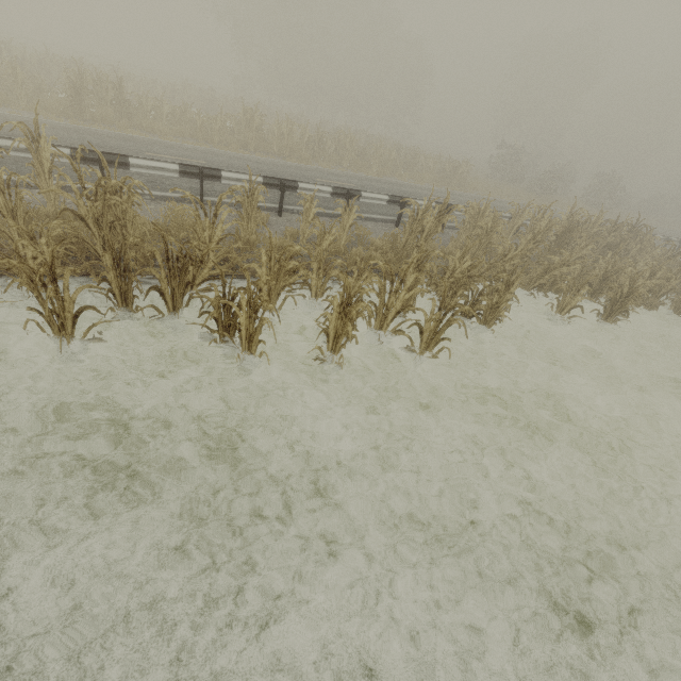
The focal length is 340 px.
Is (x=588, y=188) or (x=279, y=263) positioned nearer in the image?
(x=279, y=263)

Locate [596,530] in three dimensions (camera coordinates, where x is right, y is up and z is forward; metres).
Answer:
(3.32, -2.47, 4.42)

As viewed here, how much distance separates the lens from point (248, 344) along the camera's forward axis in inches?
188

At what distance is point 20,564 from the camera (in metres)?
2.85

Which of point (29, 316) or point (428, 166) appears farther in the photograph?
point (428, 166)

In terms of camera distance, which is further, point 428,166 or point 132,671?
point 428,166

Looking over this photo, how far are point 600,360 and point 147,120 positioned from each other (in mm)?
19103

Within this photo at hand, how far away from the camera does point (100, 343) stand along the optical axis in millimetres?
5117

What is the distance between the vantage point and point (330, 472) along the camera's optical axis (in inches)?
166

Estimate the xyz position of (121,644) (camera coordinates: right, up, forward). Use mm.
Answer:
(-1674, -2326, 2607)

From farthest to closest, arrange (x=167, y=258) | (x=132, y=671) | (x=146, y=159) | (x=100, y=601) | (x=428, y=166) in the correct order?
(x=428, y=166), (x=146, y=159), (x=167, y=258), (x=100, y=601), (x=132, y=671)

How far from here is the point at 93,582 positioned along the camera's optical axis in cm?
286

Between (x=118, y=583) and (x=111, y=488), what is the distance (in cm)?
93

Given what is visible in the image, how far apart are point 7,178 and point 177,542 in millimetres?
5052

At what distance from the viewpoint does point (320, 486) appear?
4039 mm

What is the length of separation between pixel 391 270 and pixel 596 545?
179 inches

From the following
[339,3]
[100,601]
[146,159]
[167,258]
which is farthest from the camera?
[339,3]

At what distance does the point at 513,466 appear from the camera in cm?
499

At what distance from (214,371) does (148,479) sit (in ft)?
6.01

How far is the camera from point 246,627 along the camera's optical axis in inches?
112

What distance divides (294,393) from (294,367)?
60cm

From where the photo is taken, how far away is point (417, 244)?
8508 mm
